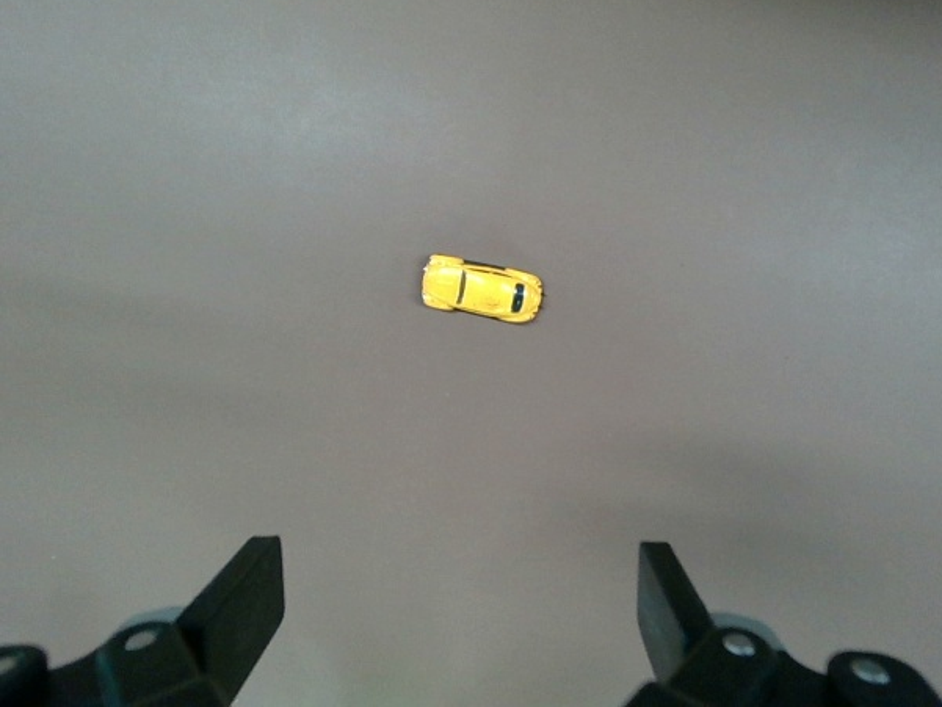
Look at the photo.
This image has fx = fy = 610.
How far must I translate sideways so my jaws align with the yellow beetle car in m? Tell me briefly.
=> Roughly 0.009 meters to the right.
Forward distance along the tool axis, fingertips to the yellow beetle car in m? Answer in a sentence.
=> I'd say 0.369 meters.
